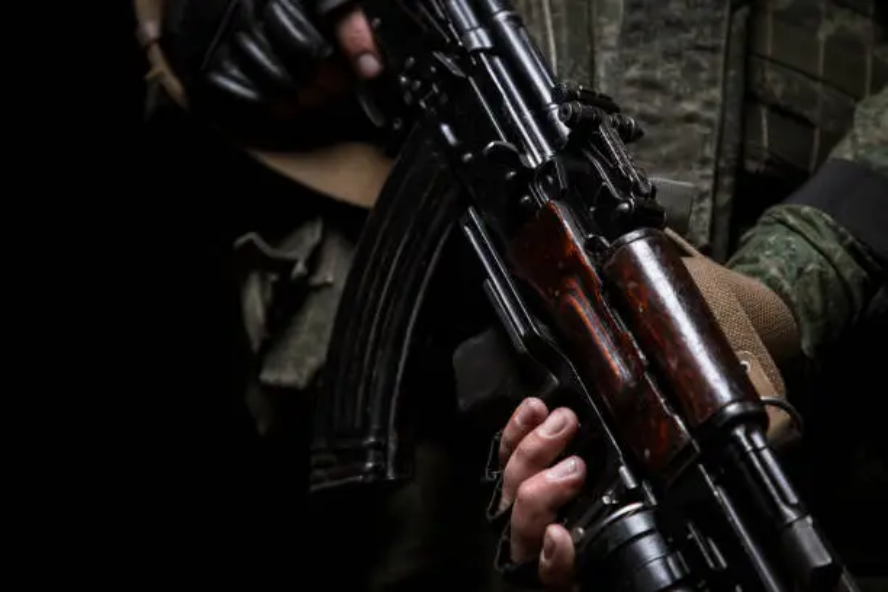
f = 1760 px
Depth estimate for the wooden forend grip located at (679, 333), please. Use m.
0.895
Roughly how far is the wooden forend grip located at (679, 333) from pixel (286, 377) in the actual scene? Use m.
0.414
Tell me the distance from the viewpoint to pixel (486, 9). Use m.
1.084
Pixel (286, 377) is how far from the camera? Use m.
1.237
